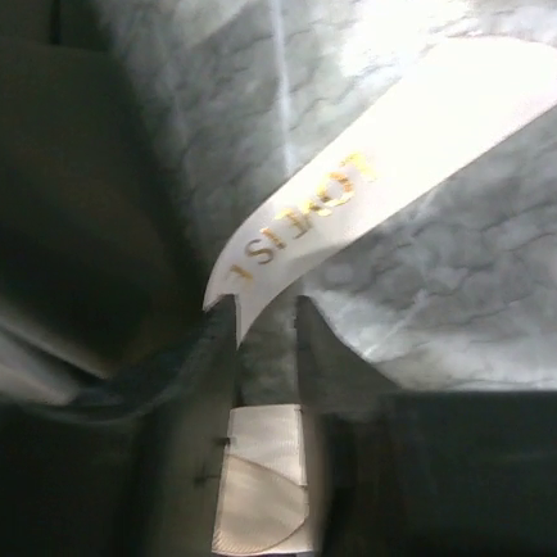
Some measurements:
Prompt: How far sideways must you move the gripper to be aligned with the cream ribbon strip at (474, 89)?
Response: Maybe 5 centimetres to the right.

